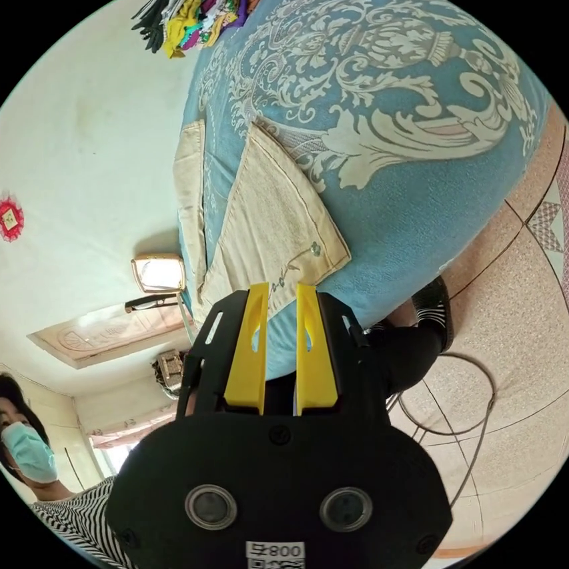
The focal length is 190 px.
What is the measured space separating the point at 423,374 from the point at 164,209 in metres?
1.255

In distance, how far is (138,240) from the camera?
89.8 cm

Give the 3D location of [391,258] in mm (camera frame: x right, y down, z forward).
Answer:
(81, -20, 129)

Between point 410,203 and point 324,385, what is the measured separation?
118 mm

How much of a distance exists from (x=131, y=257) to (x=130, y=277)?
198 millimetres

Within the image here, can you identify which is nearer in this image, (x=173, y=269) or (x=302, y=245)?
(x=302, y=245)

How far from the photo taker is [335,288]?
0.560ft

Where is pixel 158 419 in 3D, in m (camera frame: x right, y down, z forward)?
(-1.993, 2.131, 2.085)

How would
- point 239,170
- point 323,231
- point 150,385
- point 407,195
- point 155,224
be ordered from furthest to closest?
point 150,385 > point 155,224 > point 239,170 > point 323,231 > point 407,195

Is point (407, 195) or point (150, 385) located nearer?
point (407, 195)

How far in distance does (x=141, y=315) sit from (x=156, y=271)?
796 mm

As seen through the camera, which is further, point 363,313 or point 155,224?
point 155,224

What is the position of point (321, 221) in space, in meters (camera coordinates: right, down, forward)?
(0.032, -0.055, 0.157)

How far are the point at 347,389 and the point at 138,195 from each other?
110.7 centimetres

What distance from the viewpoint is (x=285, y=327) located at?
0.251m

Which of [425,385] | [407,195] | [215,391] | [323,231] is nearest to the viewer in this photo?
[215,391]

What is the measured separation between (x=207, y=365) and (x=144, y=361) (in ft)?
9.506

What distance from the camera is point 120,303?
1.156 meters

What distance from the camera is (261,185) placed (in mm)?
227

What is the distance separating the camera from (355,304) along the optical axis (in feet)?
0.573

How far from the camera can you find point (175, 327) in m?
2.041

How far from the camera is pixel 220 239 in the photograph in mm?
412

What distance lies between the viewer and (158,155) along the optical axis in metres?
0.621
